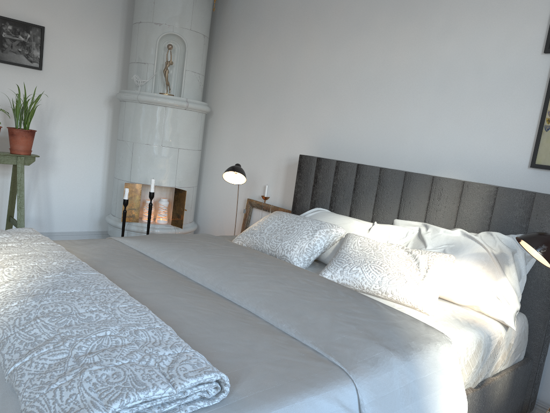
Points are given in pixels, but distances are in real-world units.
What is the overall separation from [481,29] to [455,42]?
145 millimetres

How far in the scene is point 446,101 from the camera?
103 inches

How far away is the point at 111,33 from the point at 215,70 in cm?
92

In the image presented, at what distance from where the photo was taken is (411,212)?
2.57 m

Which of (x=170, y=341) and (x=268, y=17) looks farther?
(x=268, y=17)

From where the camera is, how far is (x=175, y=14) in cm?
367

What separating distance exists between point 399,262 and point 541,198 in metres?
0.70

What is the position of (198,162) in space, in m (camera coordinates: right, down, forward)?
(-0.66, -0.45, 4.08)

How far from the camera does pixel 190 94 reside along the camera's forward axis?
3874 mm

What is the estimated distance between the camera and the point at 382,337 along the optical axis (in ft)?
4.88

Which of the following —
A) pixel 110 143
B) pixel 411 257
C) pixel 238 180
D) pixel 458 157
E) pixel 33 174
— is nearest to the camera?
pixel 411 257

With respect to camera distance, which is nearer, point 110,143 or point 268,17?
point 268,17

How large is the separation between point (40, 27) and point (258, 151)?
6.32ft

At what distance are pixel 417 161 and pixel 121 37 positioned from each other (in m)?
2.83

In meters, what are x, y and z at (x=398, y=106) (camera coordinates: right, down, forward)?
(0.73, -0.65, 2.83)

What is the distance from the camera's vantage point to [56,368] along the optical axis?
3.30ft

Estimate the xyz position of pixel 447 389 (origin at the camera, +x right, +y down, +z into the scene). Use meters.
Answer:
(0.52, 0.53, 1.45)

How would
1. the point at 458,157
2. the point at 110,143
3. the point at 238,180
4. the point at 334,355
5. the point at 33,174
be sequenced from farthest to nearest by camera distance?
the point at 110,143 → the point at 33,174 → the point at 238,180 → the point at 458,157 → the point at 334,355

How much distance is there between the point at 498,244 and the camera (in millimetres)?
2070

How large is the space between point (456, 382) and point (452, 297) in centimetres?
60

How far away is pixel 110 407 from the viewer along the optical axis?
2.92 ft

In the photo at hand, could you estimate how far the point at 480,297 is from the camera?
1960 millimetres

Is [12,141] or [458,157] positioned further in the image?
[12,141]
